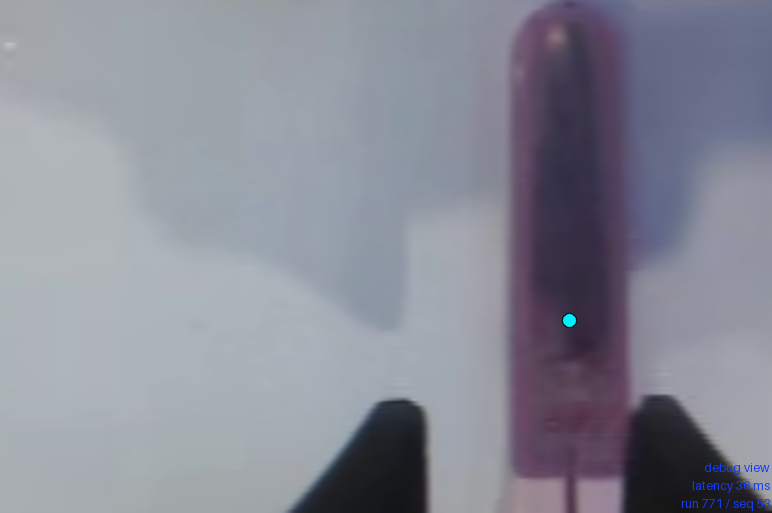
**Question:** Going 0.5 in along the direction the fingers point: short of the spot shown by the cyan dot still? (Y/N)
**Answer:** Y

